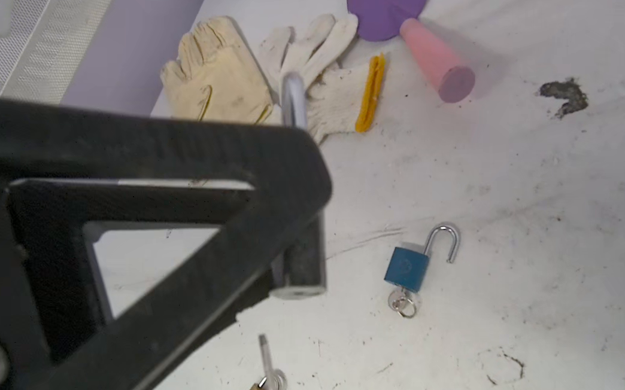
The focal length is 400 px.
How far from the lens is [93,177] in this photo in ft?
0.235

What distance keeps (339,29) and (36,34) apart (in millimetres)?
294

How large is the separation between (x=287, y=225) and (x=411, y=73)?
31.3cm

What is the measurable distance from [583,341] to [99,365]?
9.70 inches

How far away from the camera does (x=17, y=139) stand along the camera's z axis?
6.4cm

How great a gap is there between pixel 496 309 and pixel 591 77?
0.152 meters

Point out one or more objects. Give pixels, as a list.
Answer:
- key (275,385)

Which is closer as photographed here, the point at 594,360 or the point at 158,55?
the point at 594,360

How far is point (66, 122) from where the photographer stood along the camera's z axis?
0.224ft

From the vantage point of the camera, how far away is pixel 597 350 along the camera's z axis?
215 millimetres

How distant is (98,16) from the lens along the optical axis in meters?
0.458

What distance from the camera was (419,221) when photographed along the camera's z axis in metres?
0.300

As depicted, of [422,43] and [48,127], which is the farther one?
[422,43]

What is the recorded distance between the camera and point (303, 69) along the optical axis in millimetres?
415

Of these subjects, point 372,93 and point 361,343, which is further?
point 372,93

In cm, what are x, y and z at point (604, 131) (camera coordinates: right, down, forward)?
(17.5, -3.4, 25.9)

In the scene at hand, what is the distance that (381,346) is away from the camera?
0.277 metres

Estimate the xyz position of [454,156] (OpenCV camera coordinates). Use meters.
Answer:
(0.103, -0.025, 0.306)
